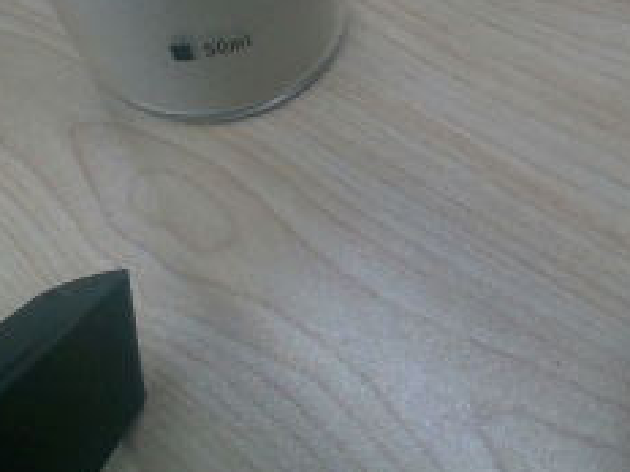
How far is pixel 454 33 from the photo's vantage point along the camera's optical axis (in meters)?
0.126

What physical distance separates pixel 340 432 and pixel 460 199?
46mm

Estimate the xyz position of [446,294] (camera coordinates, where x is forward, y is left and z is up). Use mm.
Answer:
(97, -22, -10)

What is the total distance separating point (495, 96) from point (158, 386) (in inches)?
3.26

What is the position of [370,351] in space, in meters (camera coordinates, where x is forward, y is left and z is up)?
(0.093, -0.009, -0.018)

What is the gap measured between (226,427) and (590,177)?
0.077 metres

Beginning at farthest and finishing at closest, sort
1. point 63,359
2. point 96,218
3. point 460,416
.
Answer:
1. point 96,218
2. point 460,416
3. point 63,359

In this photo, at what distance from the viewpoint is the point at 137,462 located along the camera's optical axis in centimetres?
8.8

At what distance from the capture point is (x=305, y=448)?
0.285ft

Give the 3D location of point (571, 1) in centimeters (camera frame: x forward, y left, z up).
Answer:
(12.8, -5.8, 5.3)

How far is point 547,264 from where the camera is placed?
98mm

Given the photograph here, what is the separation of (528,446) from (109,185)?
0.282ft

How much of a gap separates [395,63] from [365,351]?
0.206ft

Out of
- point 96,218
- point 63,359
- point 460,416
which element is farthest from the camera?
point 96,218

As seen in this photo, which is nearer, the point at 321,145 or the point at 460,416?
the point at 460,416

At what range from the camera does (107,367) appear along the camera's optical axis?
0.245 ft

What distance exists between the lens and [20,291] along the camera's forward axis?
0.105 m

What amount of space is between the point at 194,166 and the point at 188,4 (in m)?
0.031

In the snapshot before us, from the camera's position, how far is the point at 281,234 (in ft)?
0.346

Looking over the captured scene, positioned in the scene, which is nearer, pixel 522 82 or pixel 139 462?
pixel 139 462

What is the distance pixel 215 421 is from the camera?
0.090 metres

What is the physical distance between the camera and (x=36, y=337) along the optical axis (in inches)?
2.59

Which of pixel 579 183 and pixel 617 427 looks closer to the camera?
pixel 617 427
